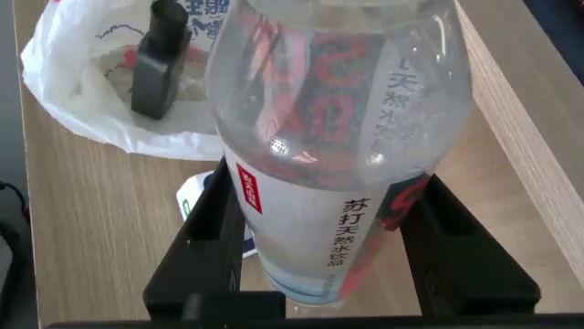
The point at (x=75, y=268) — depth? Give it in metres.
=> ~0.268 m.
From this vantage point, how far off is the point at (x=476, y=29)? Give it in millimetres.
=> ~239 mm.
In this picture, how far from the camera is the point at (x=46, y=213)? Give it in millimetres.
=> ~275 mm.
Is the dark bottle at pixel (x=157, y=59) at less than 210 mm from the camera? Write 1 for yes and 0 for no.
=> 0
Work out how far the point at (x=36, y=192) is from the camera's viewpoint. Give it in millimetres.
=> ~278 mm.
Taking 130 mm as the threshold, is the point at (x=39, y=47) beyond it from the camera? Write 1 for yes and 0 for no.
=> 1
